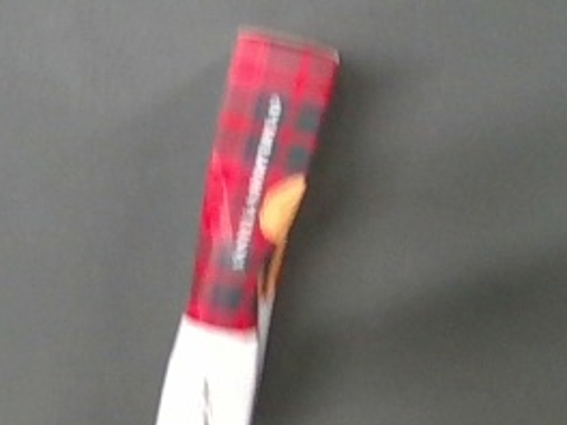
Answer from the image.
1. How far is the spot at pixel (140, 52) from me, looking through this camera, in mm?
426
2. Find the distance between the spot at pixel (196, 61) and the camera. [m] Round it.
0.43
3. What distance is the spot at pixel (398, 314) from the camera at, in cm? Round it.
45
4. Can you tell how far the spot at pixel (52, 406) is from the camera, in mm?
464
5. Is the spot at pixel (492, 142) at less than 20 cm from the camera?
No
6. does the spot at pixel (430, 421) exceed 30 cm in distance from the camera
Yes
